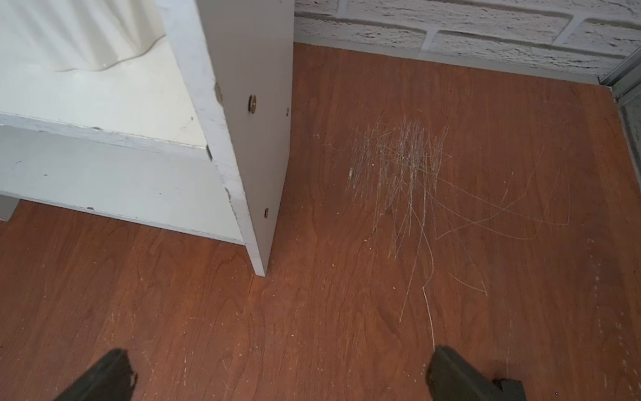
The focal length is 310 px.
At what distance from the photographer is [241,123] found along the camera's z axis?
0.13 meters

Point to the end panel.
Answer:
(261,60)

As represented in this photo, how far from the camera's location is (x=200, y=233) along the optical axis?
0.24m

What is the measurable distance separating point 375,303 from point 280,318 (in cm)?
10.2

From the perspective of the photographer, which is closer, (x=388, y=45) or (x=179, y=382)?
(x=179, y=382)

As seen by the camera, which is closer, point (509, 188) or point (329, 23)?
point (509, 188)

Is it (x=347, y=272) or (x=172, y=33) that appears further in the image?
(x=347, y=272)

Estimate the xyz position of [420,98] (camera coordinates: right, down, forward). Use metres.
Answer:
(0.137, -0.134, 0.455)

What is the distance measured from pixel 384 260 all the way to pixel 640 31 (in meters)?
0.45

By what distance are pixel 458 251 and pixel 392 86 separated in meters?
0.23

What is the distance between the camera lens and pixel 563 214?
0.41 m

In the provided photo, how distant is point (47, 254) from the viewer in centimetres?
32.5

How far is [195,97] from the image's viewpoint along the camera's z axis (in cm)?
9.6

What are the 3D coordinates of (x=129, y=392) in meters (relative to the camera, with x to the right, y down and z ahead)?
(-0.058, 0.054, 0.090)

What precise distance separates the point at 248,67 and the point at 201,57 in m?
0.04

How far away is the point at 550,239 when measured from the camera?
397 millimetres

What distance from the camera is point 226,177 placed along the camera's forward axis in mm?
143

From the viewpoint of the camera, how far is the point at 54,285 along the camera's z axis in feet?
1.03
